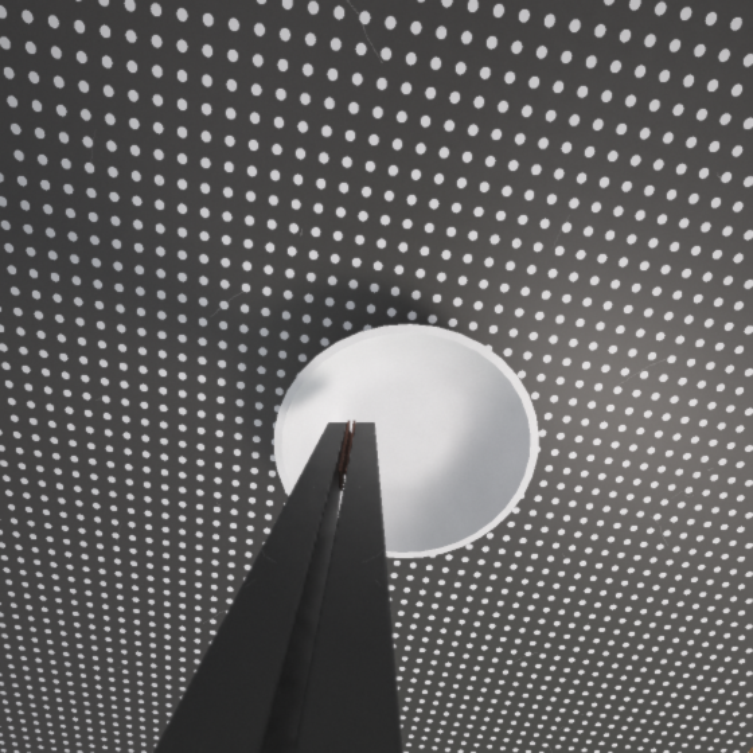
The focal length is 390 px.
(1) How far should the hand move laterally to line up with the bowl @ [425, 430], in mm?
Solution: 30 millimetres to the right or so.
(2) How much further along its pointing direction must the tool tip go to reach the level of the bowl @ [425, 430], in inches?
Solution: Roughly 1.1 inches.
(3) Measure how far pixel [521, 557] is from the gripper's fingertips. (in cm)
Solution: I estimate 12.5 centimetres.
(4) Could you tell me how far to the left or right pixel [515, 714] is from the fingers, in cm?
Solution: Close to 9.3 centimetres to the right.
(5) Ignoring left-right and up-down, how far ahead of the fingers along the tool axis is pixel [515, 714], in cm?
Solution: Pixel [515, 714]: 3.3 centimetres.
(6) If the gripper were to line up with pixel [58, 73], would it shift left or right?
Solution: I'm going with left.
